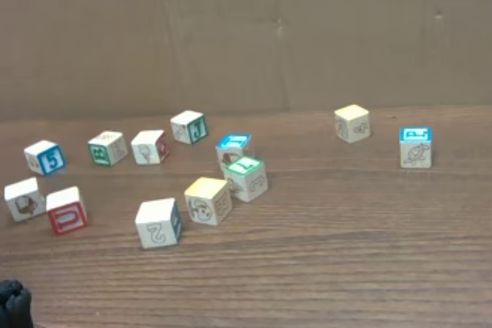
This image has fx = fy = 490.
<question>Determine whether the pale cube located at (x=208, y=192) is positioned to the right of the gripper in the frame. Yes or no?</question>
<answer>No</answer>
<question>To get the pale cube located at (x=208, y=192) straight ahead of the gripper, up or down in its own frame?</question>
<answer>Down</answer>
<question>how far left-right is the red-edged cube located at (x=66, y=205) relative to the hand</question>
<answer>Left by 8.2 inches</answer>
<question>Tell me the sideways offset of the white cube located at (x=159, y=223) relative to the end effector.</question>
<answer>Left by 4.3 inches</answer>
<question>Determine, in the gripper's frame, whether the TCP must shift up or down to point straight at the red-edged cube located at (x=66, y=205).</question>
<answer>Down</answer>
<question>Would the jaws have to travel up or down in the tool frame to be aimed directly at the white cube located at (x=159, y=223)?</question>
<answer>Down</answer>
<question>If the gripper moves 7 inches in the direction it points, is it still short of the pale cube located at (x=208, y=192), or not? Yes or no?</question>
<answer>Yes</answer>
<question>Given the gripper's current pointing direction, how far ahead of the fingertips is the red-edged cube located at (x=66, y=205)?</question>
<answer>12.2 inches</answer>
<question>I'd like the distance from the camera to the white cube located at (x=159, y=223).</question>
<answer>16.3 inches</answer>
